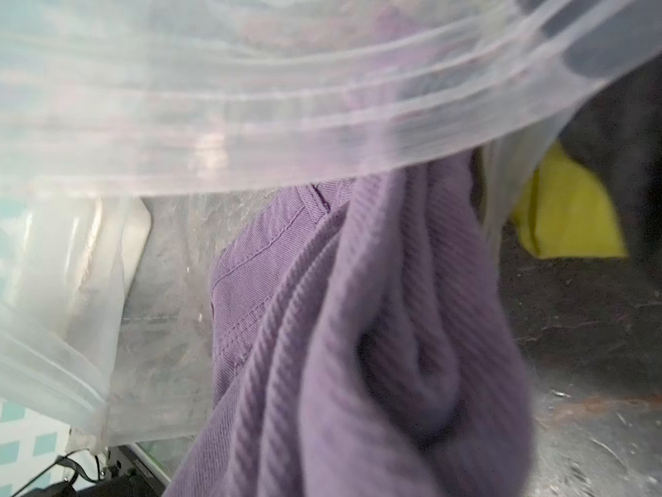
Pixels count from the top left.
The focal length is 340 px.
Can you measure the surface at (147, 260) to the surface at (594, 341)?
48.5 centimeters.
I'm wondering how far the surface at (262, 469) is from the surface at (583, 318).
15.5 centimeters.
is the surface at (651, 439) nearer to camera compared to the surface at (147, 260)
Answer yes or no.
Yes.
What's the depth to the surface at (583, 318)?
15.8 centimeters.
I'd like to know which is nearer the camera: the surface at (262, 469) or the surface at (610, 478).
The surface at (262, 469).
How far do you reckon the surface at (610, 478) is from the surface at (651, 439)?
2.2 centimeters.
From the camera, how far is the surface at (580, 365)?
15.7 centimeters.
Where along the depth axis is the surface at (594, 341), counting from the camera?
15.5 centimeters.
